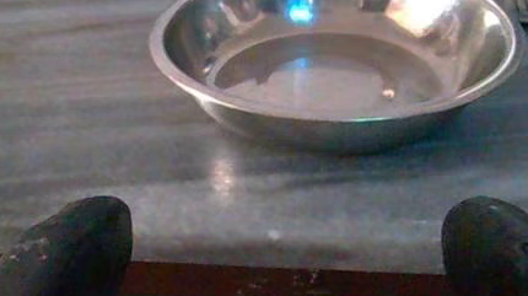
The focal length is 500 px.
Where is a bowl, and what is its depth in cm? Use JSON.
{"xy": [335, 49], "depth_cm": 23.8}
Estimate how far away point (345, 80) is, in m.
0.22
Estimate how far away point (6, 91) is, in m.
0.24
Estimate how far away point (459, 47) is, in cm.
21.5
